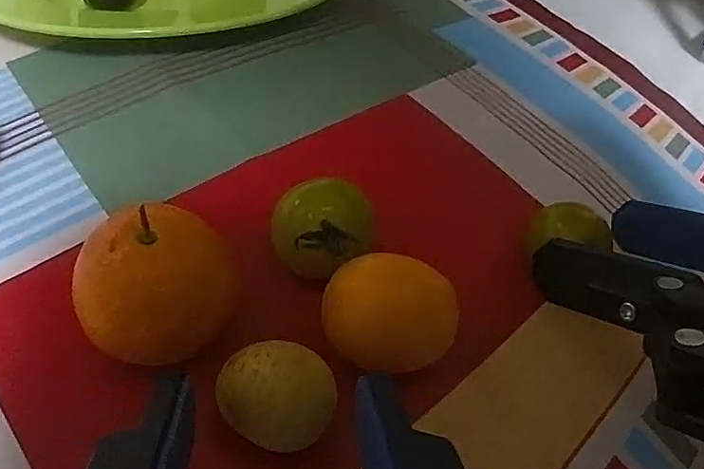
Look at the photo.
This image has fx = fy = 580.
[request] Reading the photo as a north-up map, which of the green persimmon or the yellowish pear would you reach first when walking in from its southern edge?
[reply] the yellowish pear
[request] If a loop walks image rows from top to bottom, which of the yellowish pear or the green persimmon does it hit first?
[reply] the green persimmon
